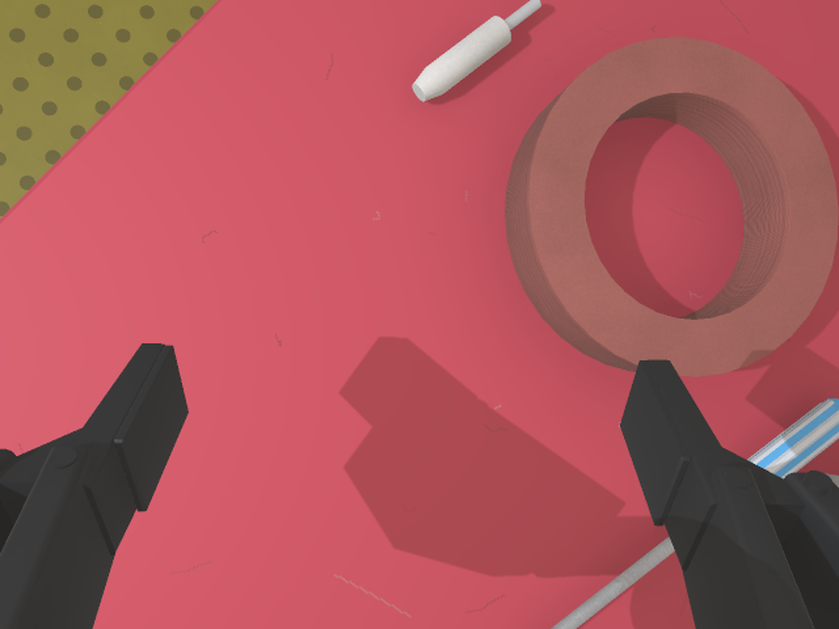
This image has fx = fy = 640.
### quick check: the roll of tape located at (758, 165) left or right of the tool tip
right

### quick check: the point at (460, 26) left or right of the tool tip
right

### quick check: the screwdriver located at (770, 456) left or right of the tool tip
right

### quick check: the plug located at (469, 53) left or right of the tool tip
right

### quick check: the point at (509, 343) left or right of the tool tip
right

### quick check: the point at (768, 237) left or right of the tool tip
right

